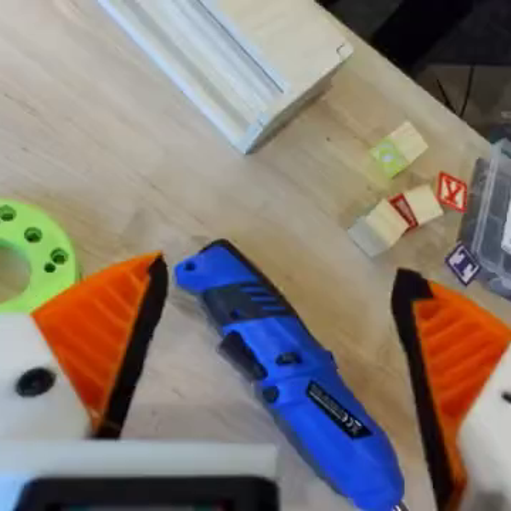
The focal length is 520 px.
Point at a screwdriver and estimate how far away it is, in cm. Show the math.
Location: (298, 383)
Opposite edges: (265, 402), (329, 353)
Size in the image = √((329 − 265)² + (402 − 353)²) = 81 px
Physical size ≈ 5.1 cm
Depth = focal length × physical size / size in the image = 520 × 5.1 / 81 = 32.7 cm
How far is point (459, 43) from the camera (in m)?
1.948
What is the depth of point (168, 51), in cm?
38.9
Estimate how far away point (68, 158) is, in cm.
34.4
